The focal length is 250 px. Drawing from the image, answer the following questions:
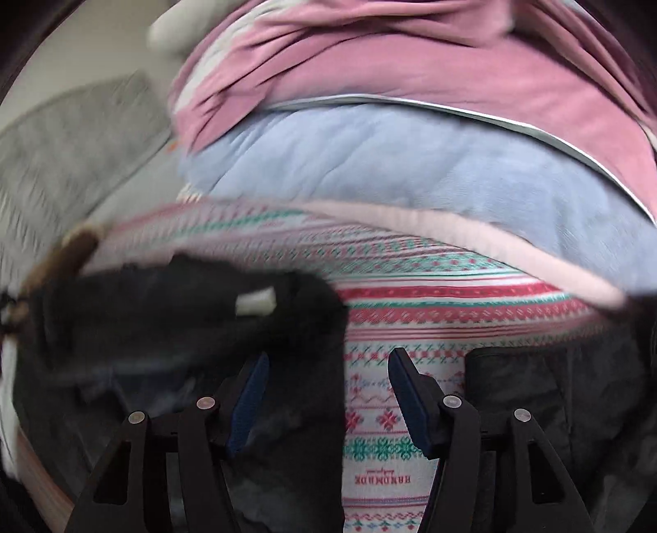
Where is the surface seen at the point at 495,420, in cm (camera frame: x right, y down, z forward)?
(5.6, 4.5, 6.3)

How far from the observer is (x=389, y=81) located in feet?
0.575

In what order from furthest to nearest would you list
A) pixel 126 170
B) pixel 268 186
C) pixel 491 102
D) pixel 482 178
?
pixel 126 170 > pixel 268 186 > pixel 482 178 > pixel 491 102

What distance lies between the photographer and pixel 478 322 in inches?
8.08

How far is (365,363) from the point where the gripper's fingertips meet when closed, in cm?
8.4

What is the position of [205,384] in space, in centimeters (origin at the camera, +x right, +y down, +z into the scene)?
(-9.0, 7.1, 15.9)

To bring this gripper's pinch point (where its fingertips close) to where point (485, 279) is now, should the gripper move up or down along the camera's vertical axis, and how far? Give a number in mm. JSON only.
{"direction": "up", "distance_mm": 44}

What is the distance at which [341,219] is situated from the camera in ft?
1.062

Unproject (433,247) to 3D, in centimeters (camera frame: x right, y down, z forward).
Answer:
(11.5, -4.3, 26.6)

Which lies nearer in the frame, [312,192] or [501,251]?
[501,251]

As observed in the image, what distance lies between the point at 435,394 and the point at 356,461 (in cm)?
11.7

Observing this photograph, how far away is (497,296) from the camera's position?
0.714ft

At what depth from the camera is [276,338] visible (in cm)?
15.6

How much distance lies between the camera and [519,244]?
0.719ft

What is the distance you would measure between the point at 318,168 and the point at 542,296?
297mm

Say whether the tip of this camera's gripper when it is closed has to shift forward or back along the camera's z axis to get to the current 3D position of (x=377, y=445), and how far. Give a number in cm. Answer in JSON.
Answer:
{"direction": "forward", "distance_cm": 3.0}

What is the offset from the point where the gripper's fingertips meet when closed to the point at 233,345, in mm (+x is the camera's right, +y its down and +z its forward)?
(-66, 3, 29)

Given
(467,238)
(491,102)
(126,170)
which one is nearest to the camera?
(491,102)

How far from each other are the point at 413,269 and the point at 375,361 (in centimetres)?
10.8

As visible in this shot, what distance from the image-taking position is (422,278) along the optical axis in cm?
24.7

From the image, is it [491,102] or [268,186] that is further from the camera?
[268,186]

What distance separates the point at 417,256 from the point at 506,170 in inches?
5.38

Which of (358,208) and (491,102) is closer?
(491,102)

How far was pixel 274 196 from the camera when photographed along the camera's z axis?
1.119ft

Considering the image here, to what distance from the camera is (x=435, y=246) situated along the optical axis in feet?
0.873

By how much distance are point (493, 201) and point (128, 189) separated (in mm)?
1153

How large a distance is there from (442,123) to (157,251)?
0.449 m
